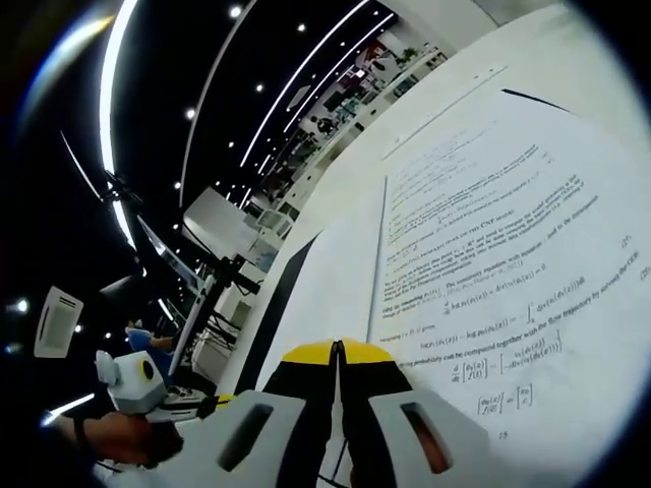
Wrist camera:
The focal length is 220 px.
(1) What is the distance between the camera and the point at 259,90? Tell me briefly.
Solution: Somewhere near 3.440m.
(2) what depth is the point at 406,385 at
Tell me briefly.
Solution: Estimated at 0.065m.
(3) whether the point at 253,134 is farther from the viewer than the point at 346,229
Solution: Yep.
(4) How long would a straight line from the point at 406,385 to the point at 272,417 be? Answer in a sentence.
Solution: It's about 0.049m.
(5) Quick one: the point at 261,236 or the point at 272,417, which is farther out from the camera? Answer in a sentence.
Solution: The point at 261,236 is further away.
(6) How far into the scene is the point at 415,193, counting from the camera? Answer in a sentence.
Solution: I'd say 0.175m.
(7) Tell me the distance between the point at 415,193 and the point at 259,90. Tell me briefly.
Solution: approx 4.908m
